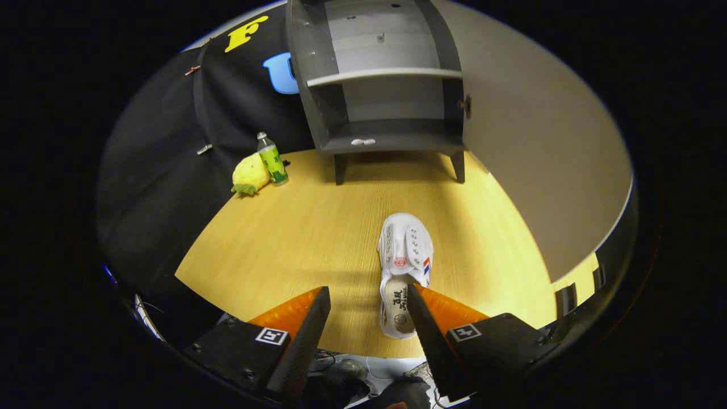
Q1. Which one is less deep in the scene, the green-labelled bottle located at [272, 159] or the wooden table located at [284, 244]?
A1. the wooden table

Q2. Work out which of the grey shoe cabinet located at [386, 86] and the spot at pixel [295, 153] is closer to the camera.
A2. the grey shoe cabinet located at [386, 86]

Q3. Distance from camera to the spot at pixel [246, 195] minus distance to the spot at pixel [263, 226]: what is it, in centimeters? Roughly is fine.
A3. about 13 centimeters

